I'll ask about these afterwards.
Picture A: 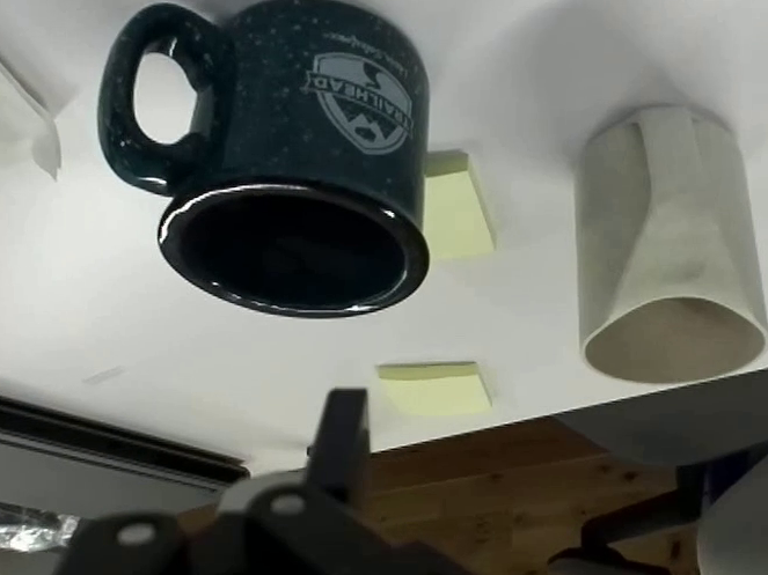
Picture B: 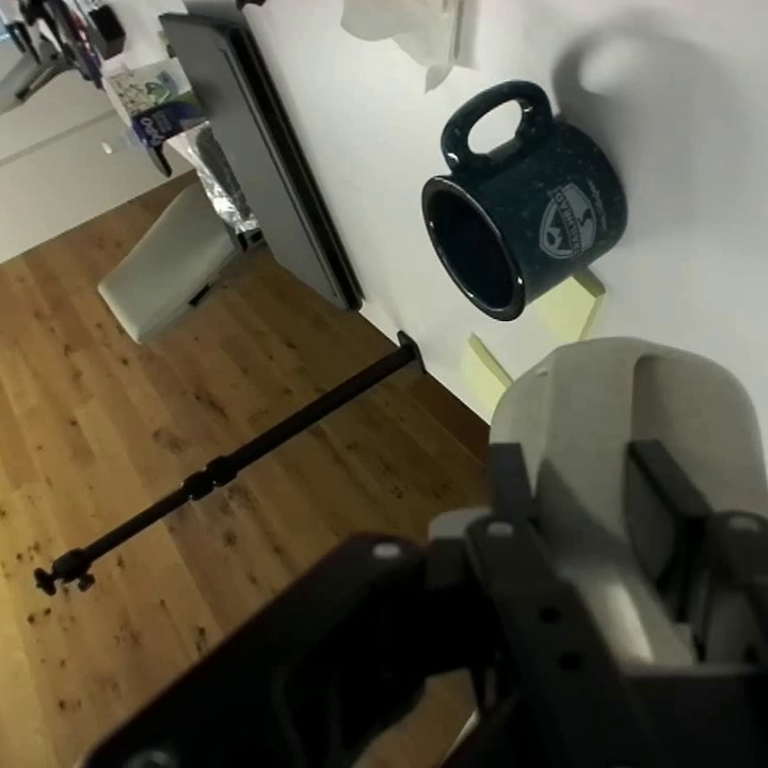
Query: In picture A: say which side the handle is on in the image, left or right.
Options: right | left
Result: left
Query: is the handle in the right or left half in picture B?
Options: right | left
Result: right
